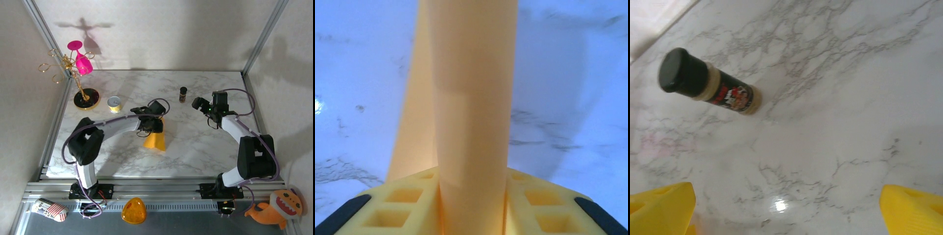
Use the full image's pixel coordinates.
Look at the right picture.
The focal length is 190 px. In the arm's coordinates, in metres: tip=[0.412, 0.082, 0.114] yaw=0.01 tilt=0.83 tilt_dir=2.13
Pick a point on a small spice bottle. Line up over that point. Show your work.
Small spice bottle: at (708, 85)
Going straight down, the gripper lands at: (842, 182)
Offset right in the image ≈ -0.097 m
Offset up in the image ≈ 0.087 m
Image right, in the arm's axes = (cos(yaw), sin(yaw)) = (cos(0.01), sin(0.01)) = (1.000, 0.010)
Image up, in the arm's axes = (-sin(yaw), cos(yaw)) = (-0.010, 1.000)
Move = offset right * image right + offset up * image up = -0.097 * (1.000, 0.010) + 0.087 * (-0.010, 1.000) = (-0.098, 0.086) m
New position = tip + move = (0.412, 0.082) + (-0.098, 0.086) = (0.314, 0.168) m
Distance to move = sqrt((-0.098)^2 + 0.086^2) = 0.130 m
Lined up before moving (within 0.02 m)? 0.130 >= 0.02, so no
